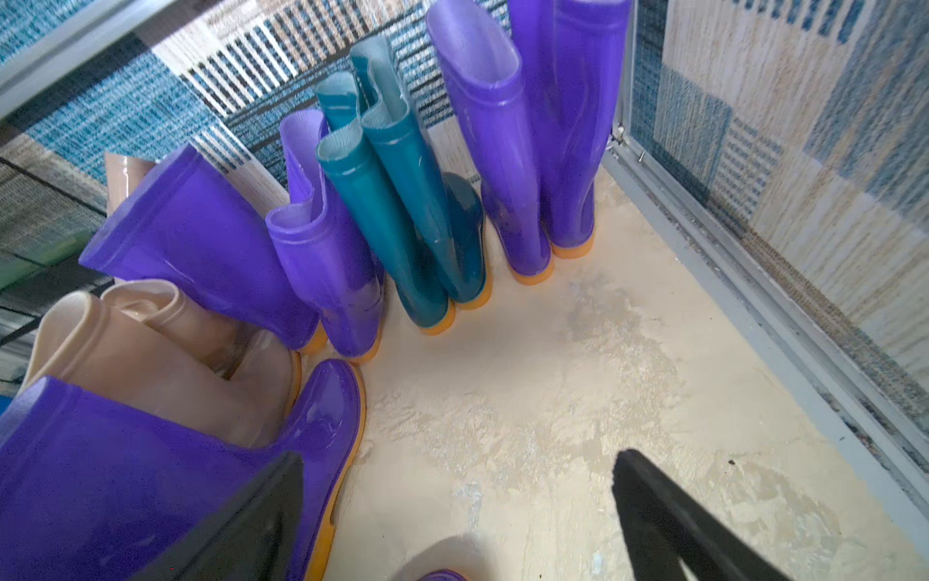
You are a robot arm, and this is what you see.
1. Does `assert z(the beige boot seen at (211, 335)) <= z(the tall purple rain boot seen at (111, 479))` pass, with z the distance along the camera's optical axis?
No.
2. Rejecting the object shown higher in the frame, which of the beige boot seen at (211, 335) or the tall purple rain boot seen at (111, 479) would be chosen?
The tall purple rain boot.
3. Suppose I mirror this picture across its vertical axis. Would the beige boot seen at (211, 335) then appear on the right or left?
Right.
4. Suppose someone pokes the beige boot seen at (211, 335) so it slides right in the picture; does it go toward the centre or away from the centre of the frame?
Toward the centre.
